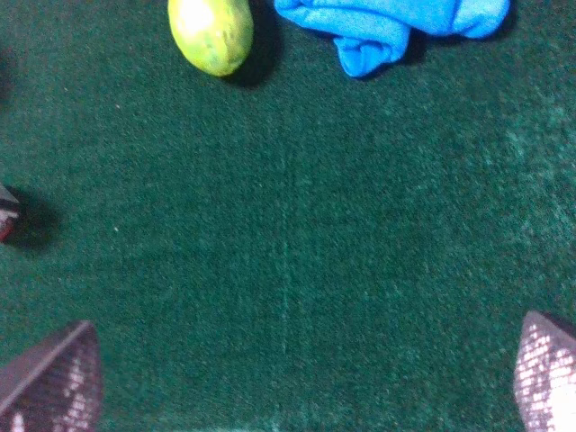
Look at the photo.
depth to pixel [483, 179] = 410 millimeters
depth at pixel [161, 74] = 478 millimeters
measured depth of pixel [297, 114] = 447 millimeters
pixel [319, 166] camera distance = 437 millimeters
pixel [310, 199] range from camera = 434 millimeters
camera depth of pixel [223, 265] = 440 millimeters
